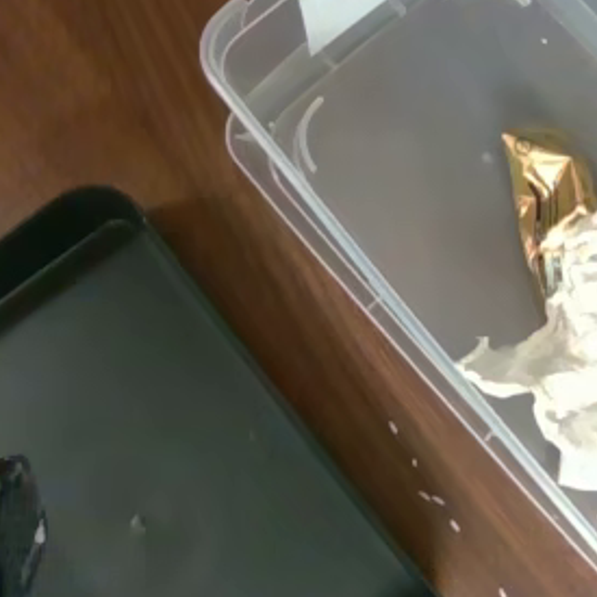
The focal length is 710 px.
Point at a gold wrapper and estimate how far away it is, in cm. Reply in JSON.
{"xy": [550, 174], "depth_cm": 33.3}
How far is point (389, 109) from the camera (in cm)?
36.4
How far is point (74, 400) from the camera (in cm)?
33.4
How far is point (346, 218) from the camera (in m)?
0.36
